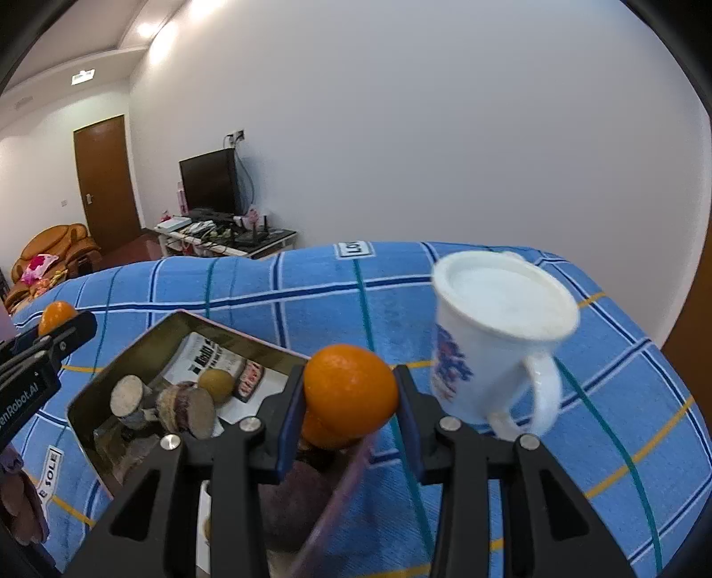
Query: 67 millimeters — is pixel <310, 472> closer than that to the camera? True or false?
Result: false
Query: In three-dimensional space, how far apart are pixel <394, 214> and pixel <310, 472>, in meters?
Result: 1.168 meters
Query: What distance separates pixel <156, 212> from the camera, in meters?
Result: 2.813 meters
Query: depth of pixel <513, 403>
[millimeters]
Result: 149 millimeters
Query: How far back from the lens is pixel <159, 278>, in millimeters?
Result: 251 millimeters
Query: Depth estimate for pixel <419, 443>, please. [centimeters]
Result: 6.8 centimeters
